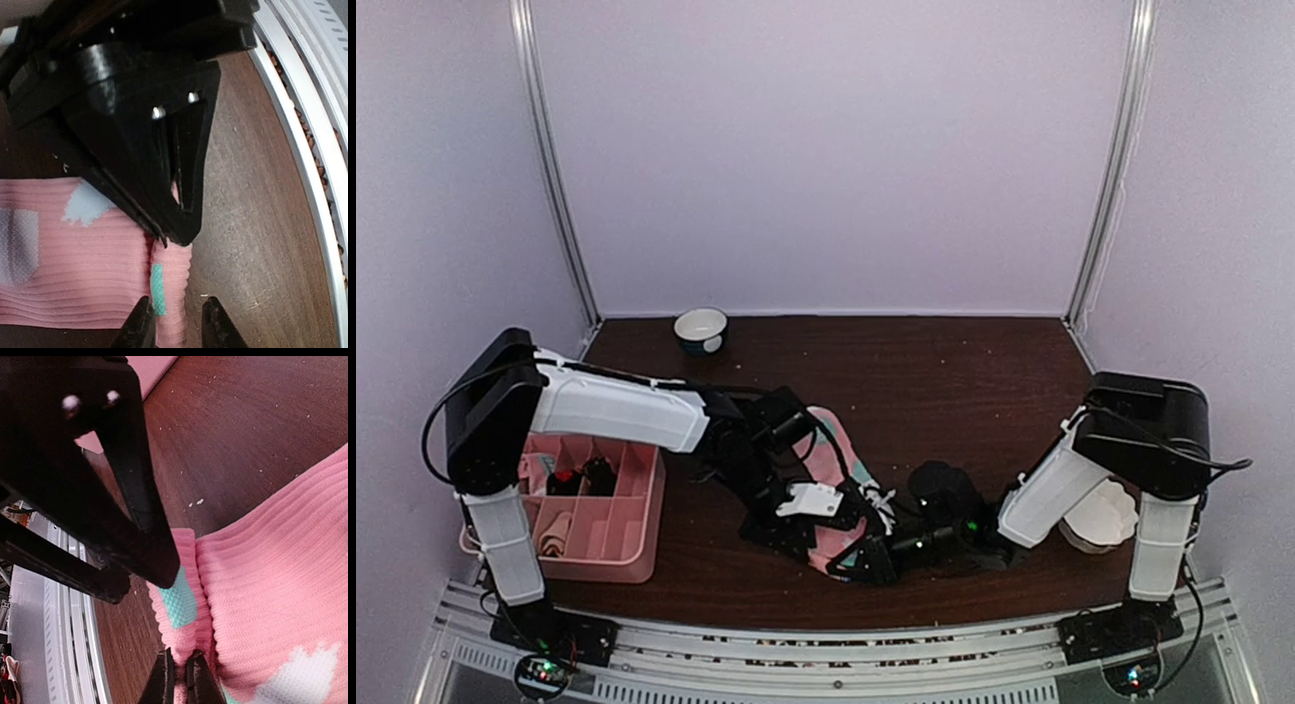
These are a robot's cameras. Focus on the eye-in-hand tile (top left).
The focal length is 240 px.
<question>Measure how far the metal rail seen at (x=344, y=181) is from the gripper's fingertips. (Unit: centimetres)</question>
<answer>about 14.4 centimetres</answer>
